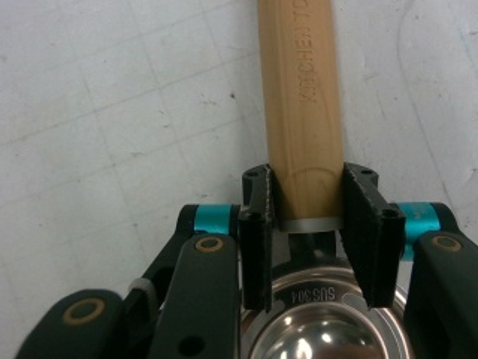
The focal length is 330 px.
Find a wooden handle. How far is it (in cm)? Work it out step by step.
Location: (300, 89)
Edges: (266, 117), (338, 112)
Apparent size = sqrt((338 - 266)^2 + (117 - 112)^2) = 72 px
Real size: about 1.9 cm
Depth = focal length * real size / apparent size = 330 * 1.9 / 72 = 8.7 cm
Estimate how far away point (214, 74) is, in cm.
11.2
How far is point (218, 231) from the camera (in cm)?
7.2
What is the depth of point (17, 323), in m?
0.113
